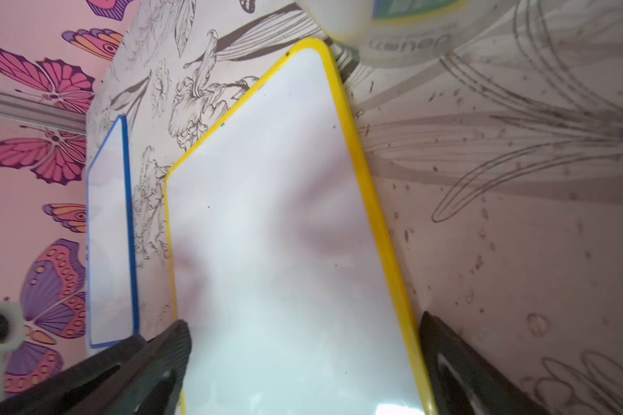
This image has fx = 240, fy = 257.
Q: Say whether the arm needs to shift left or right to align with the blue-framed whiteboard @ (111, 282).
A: left
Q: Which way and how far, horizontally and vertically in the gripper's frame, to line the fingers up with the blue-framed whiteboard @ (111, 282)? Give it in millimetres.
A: left 281, down 171
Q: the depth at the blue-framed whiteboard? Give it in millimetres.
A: 349
